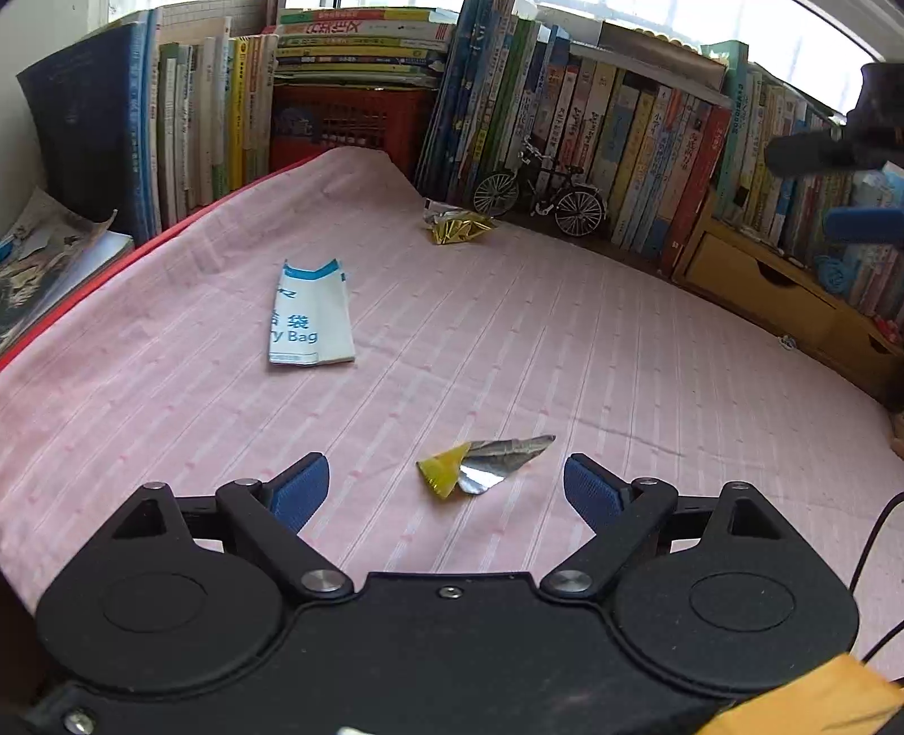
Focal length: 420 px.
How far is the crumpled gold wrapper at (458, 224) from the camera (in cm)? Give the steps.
Real span ~ 3.8 cm
Endpoints: (453, 243), (462, 209)
Span in the image = sqrt((462 - 453)**2 + (243 - 209)**2) = 35 px
Distance = focal length * real span / span in the image = 420 * 3.8 / 35 = 45.6 cm
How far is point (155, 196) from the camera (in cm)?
33.4
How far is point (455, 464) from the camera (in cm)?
23.0
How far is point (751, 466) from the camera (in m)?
0.27
